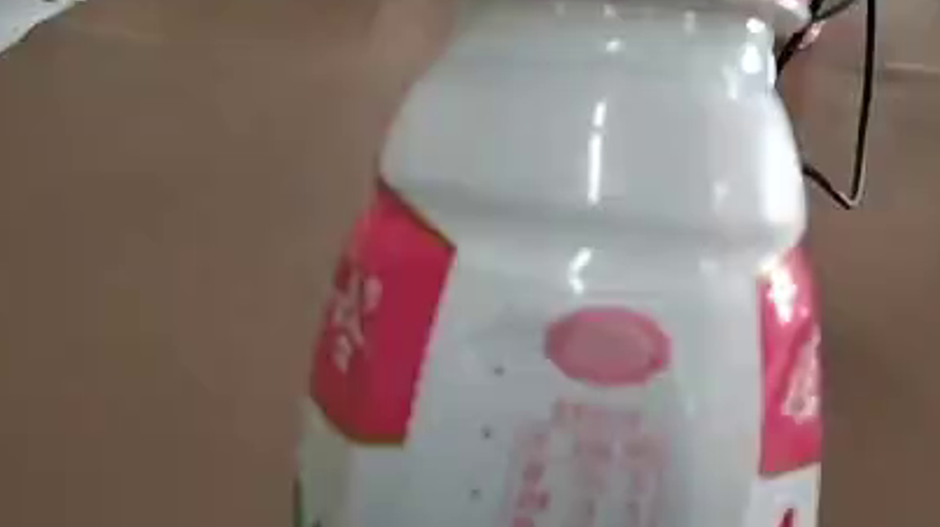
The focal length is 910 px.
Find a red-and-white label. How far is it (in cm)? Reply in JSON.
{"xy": [397, 260], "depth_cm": 8.8}
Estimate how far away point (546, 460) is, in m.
0.087
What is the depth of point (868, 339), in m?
0.560
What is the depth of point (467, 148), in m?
0.088
